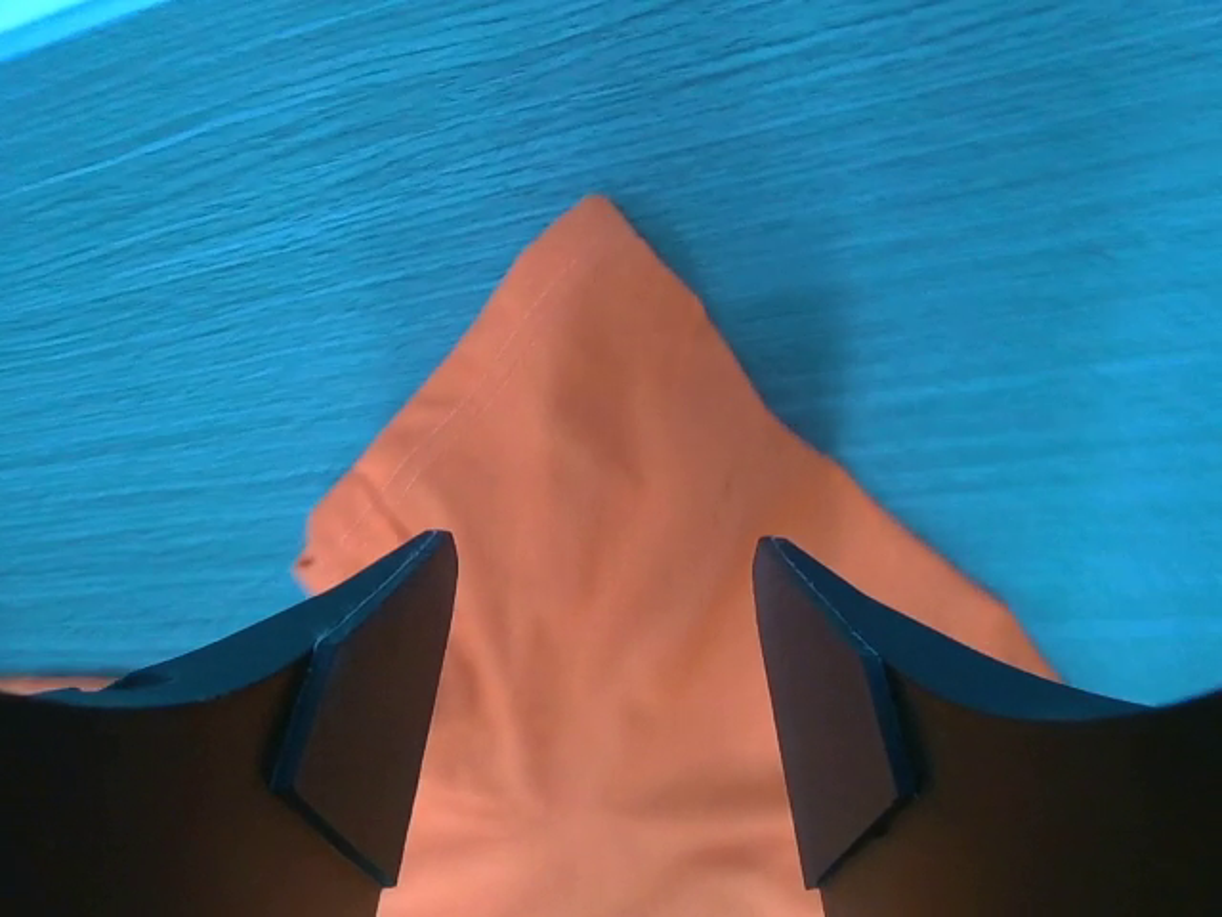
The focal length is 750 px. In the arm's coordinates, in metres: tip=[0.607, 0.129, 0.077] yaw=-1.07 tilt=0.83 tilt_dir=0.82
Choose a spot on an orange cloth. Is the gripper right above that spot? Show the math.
Orange cloth: pixel (596, 449)
Going straight down, the gripper lands at: (664, 508)
Gap right in the image ≈ -0.018 m
Gap up in the image ≈ 0.015 m
Image right, in the arm's axes = (cos(yaw), sin(yaw)) = (cos(-1.07), sin(-1.07)) = (0.480, -0.877)
Image up, in the arm's axes = (-sin(yaw), cos(yaw)) = (0.877, 0.480)
Move = gap right · image right + gap up · image up = -0.018 · (0.480, -0.877) + 0.015 · (0.877, 0.480) = (0.005, 0.023) m
New position = tip + move = (0.607, 0.129) + (0.005, 0.023) = (0.612, 0.152) m
Length of the move = √(0.005² + 0.023²) = 0.024 m
Lined up (within 0.02 m)? 0.024 ≥ 0.02, so no
